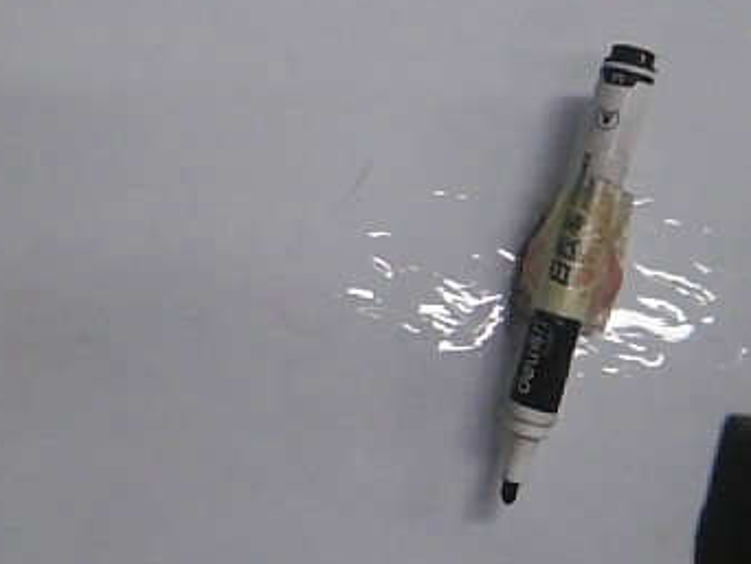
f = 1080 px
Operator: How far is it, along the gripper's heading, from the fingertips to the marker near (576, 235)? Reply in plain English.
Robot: To be level with the marker near (576, 235), the gripper must still advance 184 millimeters.
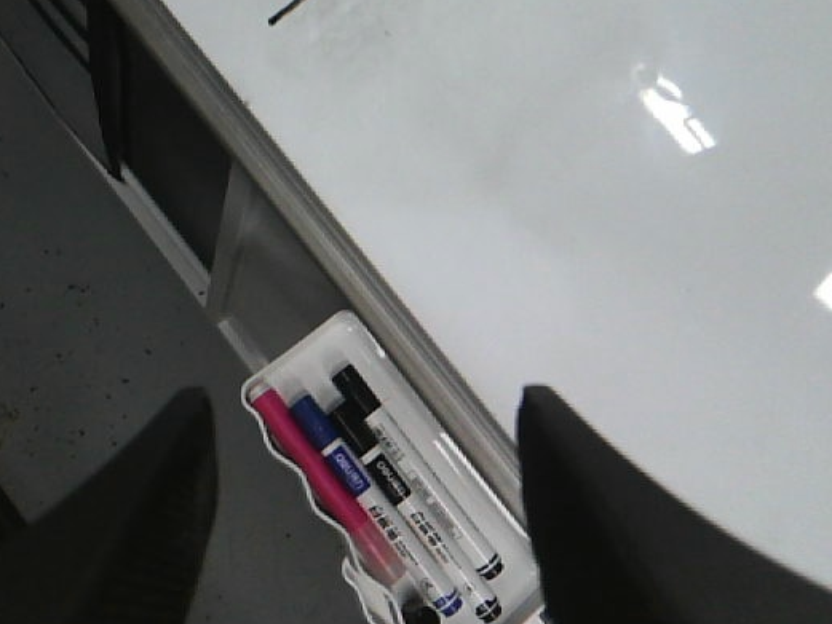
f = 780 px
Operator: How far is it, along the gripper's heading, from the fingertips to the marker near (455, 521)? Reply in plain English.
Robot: To be level with the marker near (455, 521), the gripper must still advance 259 millimeters.
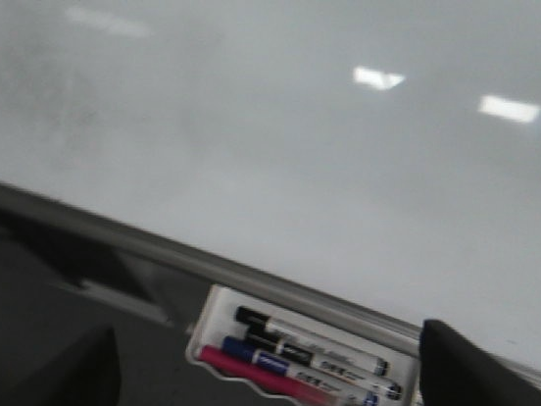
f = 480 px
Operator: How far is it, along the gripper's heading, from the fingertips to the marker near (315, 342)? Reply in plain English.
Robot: To be level with the marker near (315, 342), the gripper must still advance 269 millimeters.
